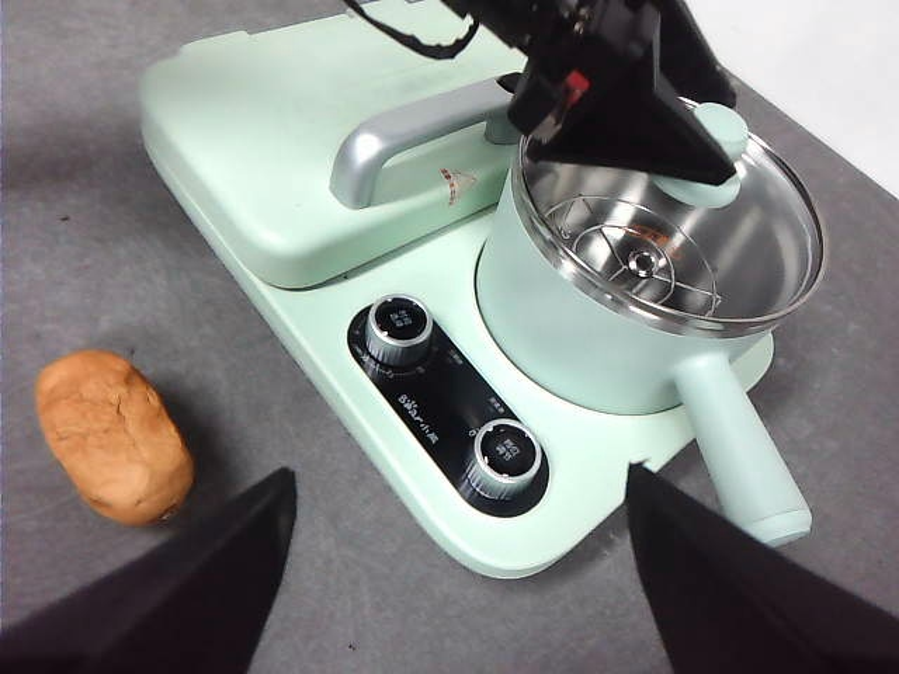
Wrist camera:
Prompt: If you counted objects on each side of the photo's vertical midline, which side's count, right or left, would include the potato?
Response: left

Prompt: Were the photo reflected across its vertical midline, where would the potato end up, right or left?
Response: right

